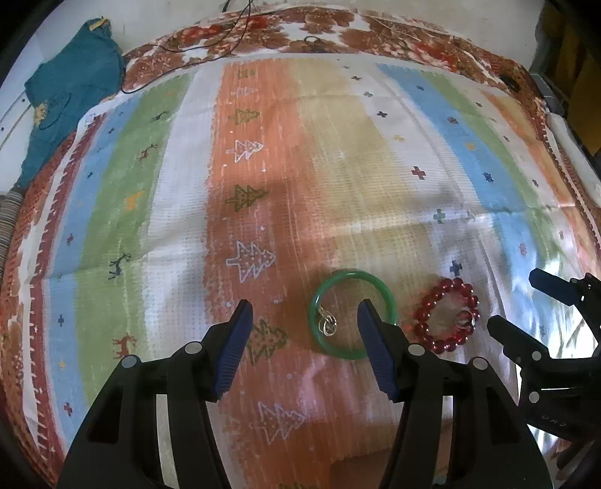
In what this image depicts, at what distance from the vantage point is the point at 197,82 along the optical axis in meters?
0.307

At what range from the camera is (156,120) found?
0.267 meters

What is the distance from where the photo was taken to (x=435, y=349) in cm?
16.4

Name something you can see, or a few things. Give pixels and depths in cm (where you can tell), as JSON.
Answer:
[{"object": "green bangle", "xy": [379, 290]}, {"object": "small silver ring", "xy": [328, 325]}, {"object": "striped cloth", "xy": [263, 151], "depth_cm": 24.1}, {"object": "black cable", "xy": [214, 44]}, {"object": "teal garment", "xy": [68, 87]}]

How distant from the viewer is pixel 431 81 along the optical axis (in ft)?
1.176

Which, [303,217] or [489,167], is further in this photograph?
[489,167]

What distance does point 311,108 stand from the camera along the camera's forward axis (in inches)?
10.81

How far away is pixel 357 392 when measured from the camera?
0.508 ft

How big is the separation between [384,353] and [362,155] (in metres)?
0.221

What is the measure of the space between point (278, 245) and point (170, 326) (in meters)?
0.120

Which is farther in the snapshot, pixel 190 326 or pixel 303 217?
pixel 303 217

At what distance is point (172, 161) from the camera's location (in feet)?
0.763

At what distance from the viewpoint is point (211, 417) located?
13.6 centimetres

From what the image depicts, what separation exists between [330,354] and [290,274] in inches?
2.89

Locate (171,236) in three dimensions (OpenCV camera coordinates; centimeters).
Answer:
(-12.8, -1.2, 19.6)

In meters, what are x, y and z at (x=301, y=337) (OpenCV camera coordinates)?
(-0.002, 0.070, 0.172)

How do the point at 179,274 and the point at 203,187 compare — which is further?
the point at 203,187

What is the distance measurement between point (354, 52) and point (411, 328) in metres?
0.569
